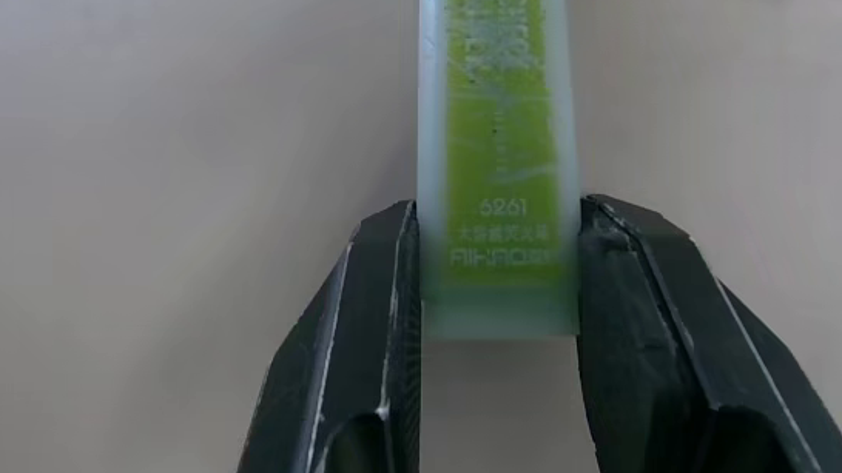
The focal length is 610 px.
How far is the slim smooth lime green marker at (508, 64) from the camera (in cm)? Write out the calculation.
Actual span: about 2.2 cm
Opposite edges: (420, 64), (568, 64)
Span in the image = 568 - 420 = 148 px
Depth = focal length * actual span / span in the image = 610 * 2.2 / 148 = 9.1 cm
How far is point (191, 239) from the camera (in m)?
0.101
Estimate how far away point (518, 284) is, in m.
0.084
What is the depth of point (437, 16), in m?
0.091
